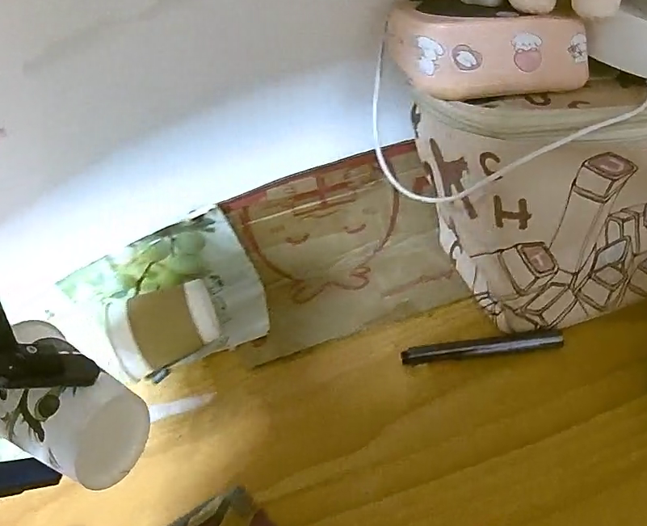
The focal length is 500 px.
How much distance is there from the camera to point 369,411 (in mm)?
314

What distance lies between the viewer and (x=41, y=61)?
0.28 meters

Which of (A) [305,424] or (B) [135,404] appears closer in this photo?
(B) [135,404]

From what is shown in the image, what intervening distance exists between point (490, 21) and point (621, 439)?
0.25 metres

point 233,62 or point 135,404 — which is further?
point 233,62

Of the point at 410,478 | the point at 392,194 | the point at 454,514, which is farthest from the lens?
the point at 392,194

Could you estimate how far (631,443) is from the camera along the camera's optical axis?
9.53 inches

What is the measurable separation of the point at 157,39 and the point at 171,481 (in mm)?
306

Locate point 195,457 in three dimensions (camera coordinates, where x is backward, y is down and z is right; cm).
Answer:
(-32.4, 13.4, -9.2)

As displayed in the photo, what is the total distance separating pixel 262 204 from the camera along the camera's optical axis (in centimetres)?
38.8

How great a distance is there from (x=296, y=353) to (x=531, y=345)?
17.2cm

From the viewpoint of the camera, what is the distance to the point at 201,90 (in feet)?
1.07

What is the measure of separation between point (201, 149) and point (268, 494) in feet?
0.80

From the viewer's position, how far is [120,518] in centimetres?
30.1

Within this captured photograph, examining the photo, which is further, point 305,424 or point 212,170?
point 212,170

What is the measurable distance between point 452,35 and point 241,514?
0.27m

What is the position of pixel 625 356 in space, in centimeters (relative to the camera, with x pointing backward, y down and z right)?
(-28.9, 5.0, 20.4)

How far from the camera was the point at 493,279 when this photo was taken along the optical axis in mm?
313

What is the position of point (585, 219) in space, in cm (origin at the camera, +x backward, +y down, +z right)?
(-26.9, -3.5, 15.3)

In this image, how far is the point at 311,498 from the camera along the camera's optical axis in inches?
10.84

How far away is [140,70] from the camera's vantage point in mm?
307

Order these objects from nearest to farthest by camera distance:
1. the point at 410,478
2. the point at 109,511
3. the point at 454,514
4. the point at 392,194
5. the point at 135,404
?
the point at 135,404
the point at 454,514
the point at 410,478
the point at 109,511
the point at 392,194

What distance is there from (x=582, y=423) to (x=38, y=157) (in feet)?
1.34
